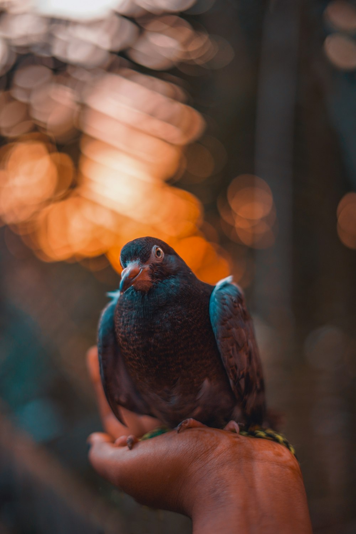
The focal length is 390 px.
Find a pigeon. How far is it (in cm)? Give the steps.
Position in the image: (179, 344)
Endpoints: (120, 256), (237, 431)
Span in the image = √((237 - 120)² + (431 - 256)²) = 211 px
True span ≈ 15.0 cm
Depth = focal length · true span / span in the image = 390 · 15.0 / 211 = 27.7 cm
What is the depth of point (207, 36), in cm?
37.9
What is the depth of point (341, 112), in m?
0.35
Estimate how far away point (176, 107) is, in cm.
39.1
